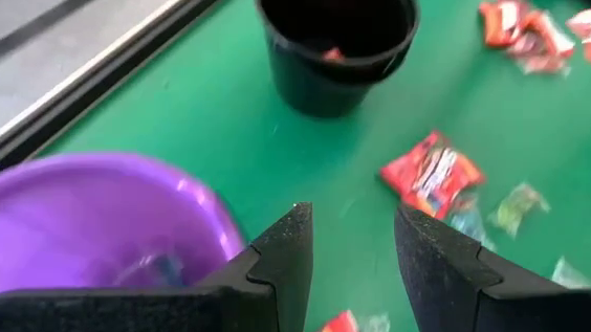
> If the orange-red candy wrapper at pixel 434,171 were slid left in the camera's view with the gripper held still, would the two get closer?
Yes.
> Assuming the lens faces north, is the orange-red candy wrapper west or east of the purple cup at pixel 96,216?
East.
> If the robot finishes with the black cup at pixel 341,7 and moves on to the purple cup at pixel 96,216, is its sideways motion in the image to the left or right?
Left.
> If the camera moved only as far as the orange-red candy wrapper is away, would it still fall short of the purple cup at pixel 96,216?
No.
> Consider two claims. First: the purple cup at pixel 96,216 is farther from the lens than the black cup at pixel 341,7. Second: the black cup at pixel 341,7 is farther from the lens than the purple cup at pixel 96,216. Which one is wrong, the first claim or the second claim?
The first claim.
